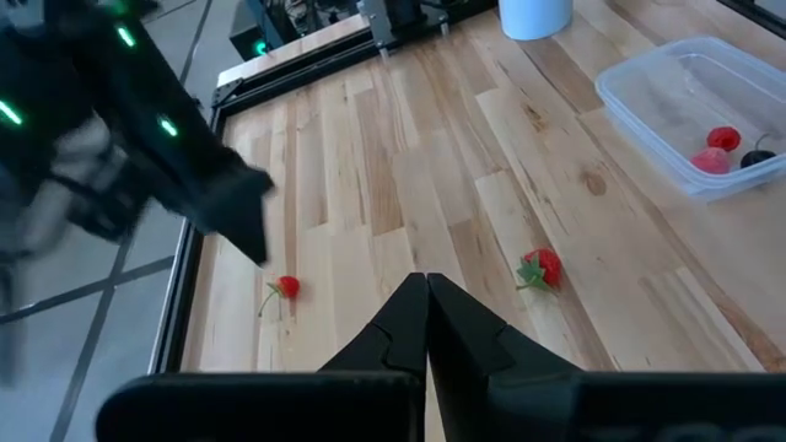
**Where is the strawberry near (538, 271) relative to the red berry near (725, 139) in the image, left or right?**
Left.

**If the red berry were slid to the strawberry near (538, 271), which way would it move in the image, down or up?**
Down.

